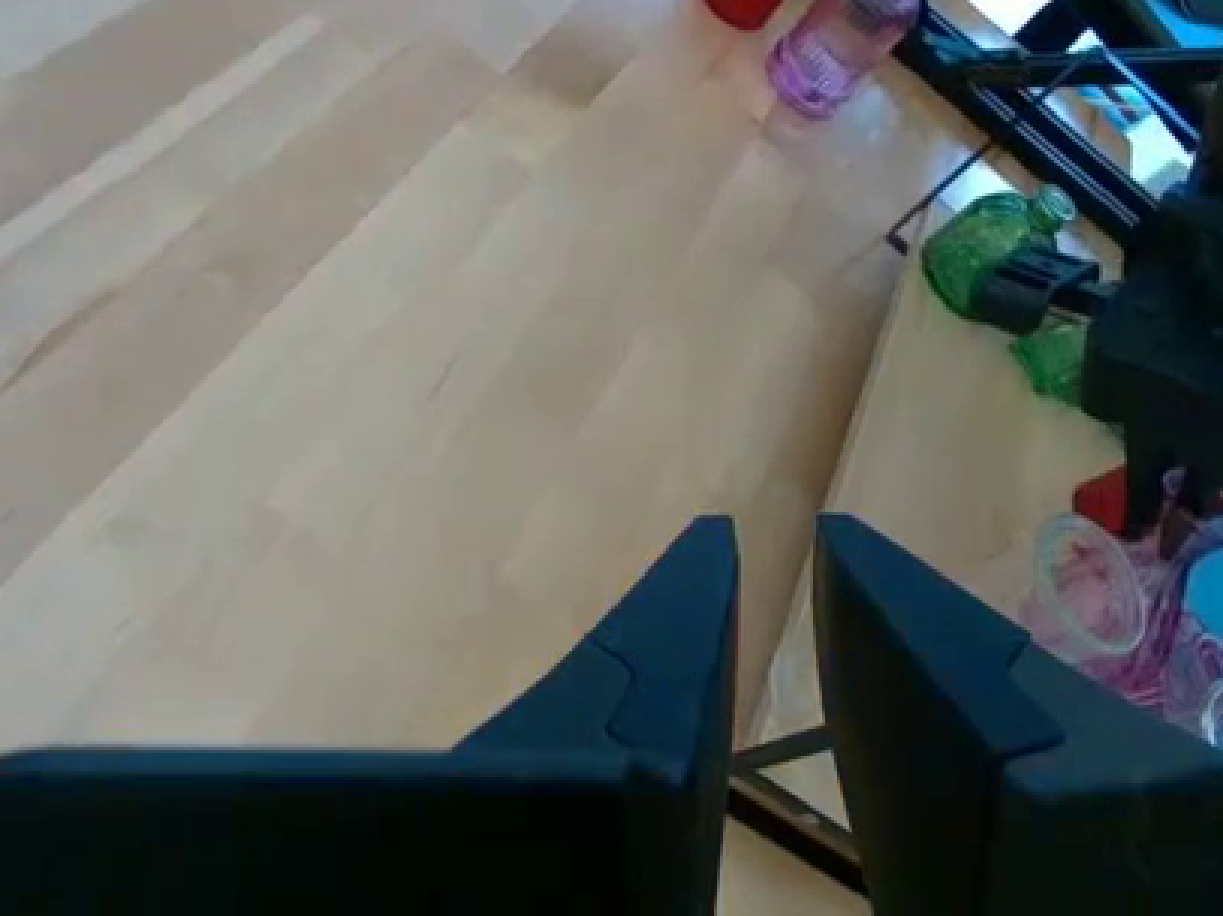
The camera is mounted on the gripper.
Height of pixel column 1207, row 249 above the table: 0.257 meters
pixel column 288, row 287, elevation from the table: 0.000 meters
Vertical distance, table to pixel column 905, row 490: 0.046 meters
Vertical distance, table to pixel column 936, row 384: 0.047 meters
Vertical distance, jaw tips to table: 0.297 meters
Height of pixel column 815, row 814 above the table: 0.038 meters
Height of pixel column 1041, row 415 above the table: 0.047 meters
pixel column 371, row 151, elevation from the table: 0.000 meters
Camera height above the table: 0.382 meters
